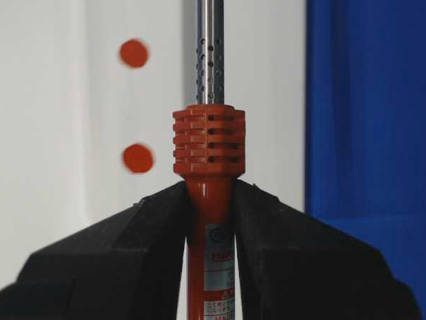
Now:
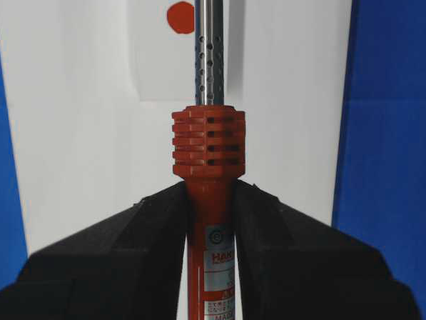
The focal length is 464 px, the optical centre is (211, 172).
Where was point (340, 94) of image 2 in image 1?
hidden
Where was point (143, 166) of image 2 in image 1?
hidden
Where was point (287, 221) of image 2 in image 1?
on the gripper
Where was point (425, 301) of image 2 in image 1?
out of view
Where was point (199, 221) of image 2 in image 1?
moved
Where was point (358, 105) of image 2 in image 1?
hidden
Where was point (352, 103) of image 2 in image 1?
hidden
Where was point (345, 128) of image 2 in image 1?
hidden
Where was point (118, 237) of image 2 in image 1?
on the gripper
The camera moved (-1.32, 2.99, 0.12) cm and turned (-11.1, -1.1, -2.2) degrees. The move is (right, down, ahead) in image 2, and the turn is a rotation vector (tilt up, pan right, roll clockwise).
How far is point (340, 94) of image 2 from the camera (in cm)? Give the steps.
Same point in image 1: hidden, so can't triangulate
Depth ≈ 32.8 cm
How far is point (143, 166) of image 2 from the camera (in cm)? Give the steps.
Same point in image 1: hidden, so can't triangulate
Depth ≈ 33.0 cm
